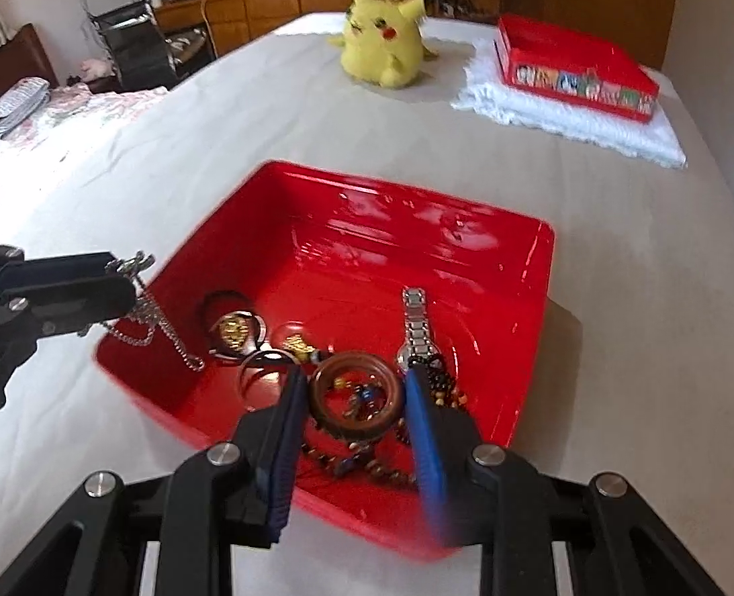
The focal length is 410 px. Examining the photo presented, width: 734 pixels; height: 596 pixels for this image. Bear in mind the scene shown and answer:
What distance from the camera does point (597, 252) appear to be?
33.9 centimetres

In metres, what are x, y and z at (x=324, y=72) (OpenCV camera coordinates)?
(-0.071, -0.384, 0.624)

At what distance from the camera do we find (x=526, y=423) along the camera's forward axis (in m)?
0.25

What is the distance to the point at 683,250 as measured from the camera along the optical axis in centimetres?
33.7

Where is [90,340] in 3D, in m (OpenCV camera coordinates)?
(-0.245, 0.041, 0.304)

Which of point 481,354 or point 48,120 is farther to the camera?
point 48,120

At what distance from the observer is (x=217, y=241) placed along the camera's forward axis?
0.31 metres

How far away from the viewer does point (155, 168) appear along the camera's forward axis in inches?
18.38

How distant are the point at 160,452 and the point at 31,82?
2.39m

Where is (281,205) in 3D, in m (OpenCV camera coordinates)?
(-0.079, -0.085, 0.366)

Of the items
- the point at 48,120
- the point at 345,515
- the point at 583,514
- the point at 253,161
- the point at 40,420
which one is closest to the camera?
the point at 583,514

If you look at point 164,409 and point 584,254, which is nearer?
point 164,409

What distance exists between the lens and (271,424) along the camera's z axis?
0.300 feet

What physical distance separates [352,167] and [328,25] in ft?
2.21

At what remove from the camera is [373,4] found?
47.5 centimetres

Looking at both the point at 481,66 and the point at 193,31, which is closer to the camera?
the point at 481,66

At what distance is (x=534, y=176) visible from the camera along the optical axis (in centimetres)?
41.5

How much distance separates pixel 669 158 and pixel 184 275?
23.51 inches

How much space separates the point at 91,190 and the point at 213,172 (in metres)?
0.19

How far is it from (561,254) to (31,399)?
19.45 inches

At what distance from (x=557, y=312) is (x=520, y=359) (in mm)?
78

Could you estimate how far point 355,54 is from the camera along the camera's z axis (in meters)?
0.53

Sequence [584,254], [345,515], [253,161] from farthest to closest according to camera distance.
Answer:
[253,161], [584,254], [345,515]
